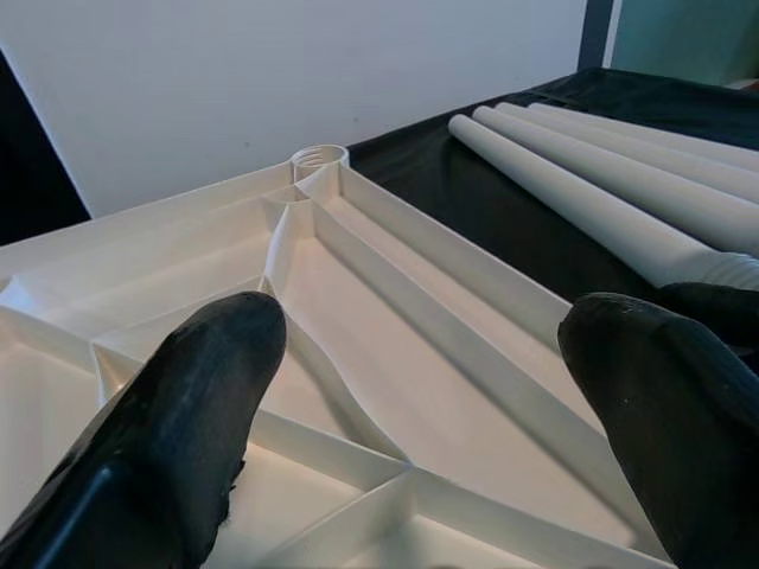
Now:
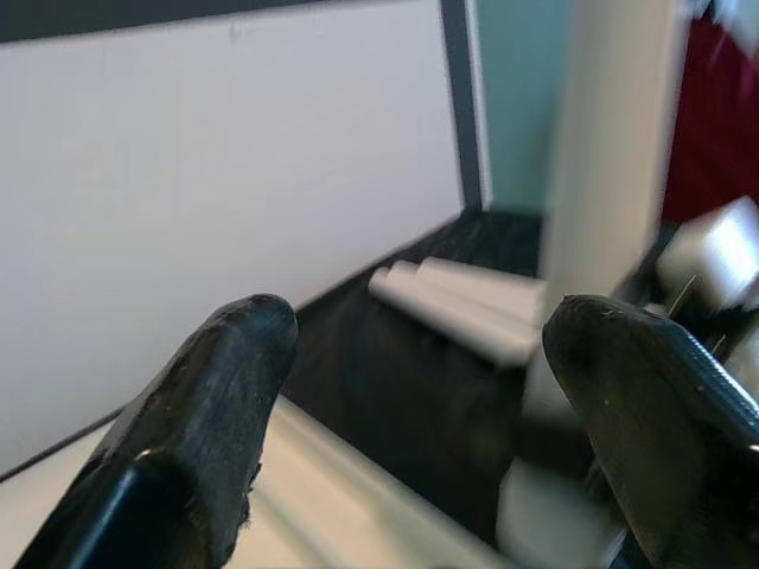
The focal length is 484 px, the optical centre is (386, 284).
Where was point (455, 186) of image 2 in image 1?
[575, 41]
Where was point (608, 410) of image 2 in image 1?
on the gripper
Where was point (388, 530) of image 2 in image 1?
[481, 292]
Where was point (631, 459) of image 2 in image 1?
on the gripper
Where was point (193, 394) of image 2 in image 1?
on the gripper
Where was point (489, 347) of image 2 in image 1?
[599, 174]
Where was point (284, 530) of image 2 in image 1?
[375, 283]
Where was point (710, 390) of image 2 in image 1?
on the gripper
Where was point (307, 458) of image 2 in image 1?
[402, 233]
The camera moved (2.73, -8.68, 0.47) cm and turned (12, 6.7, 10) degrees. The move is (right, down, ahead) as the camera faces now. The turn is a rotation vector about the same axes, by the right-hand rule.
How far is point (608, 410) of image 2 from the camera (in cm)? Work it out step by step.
Same point in image 1: it moves with the camera, so can't triangulate
Estimated depth ≈ 8.2 cm
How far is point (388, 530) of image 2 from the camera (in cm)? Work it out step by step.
Same point in image 1: (481, 292)
Lens distortion: small
Corrected for the turn = (481, 292) rotated by (-12, -6.7, -10) degrees = (434, 382)
Parallax in y = 382 − 530 = -148 px
Pixels from centre = 382 − 284 = 98 px
Depth = (focal length × move down − pixels from centre × move ahead) ÷ parallax = (484 × (-8.68) − 98 × 0.47) ÷ (-148) = (-4201.12 − 46.06) ÷ (-148) = -4247.18 ÷ (-148) = 28.7 cm
